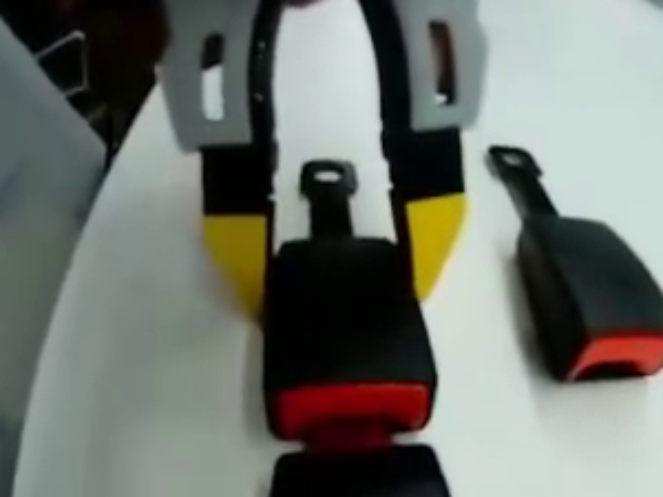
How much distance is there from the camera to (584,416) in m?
0.144

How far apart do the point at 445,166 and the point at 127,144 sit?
0.218 meters

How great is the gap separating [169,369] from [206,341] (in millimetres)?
18

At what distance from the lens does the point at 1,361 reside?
0.525ft

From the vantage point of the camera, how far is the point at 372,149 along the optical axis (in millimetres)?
264

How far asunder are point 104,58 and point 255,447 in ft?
5.833

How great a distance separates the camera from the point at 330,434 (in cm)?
12.6

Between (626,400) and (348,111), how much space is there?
234 millimetres

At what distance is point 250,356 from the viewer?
6.46 inches

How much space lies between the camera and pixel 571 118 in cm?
31.5

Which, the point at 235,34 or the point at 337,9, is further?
the point at 337,9

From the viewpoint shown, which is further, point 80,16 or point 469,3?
point 80,16

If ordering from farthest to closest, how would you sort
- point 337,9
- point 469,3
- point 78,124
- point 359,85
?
1. point 337,9
2. point 359,85
3. point 78,124
4. point 469,3

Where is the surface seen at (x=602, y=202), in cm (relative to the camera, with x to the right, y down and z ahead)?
(15.4, -3.4, 23.8)

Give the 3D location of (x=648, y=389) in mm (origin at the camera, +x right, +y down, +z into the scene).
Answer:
(128, 51, 151)

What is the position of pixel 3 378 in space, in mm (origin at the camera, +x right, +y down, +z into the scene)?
(-140, 47, 158)

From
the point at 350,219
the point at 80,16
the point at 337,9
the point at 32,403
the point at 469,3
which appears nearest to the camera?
the point at 469,3

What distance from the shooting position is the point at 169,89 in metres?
0.133

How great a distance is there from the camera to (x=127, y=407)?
149mm

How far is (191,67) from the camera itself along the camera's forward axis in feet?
0.426

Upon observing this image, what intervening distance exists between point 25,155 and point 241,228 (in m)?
0.147

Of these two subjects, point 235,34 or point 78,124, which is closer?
point 235,34

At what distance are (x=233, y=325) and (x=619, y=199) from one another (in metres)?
0.228
